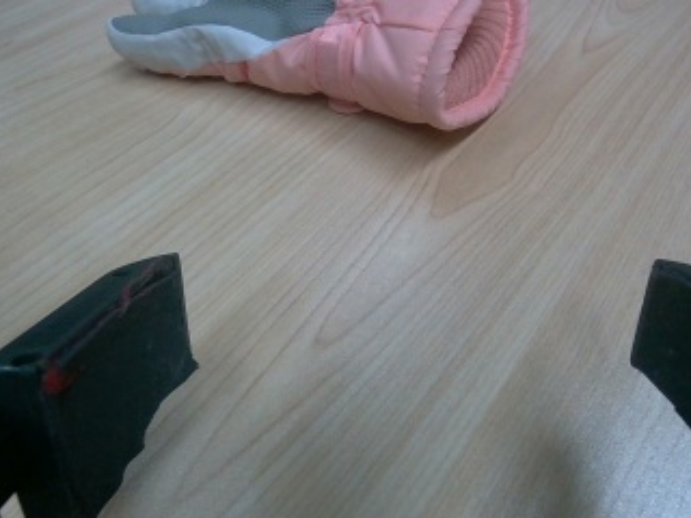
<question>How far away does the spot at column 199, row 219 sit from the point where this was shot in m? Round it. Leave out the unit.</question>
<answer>0.17</answer>
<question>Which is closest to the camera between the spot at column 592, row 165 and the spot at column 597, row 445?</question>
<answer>spot at column 597, row 445</answer>
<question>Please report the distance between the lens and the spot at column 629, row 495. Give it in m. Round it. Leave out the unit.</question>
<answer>0.10</answer>
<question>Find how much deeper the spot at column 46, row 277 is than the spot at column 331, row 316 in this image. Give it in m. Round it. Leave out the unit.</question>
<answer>0.02</answer>
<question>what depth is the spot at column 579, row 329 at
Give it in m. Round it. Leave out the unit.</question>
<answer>0.13</answer>
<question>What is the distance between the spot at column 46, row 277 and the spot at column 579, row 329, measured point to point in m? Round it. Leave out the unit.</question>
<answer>0.17</answer>
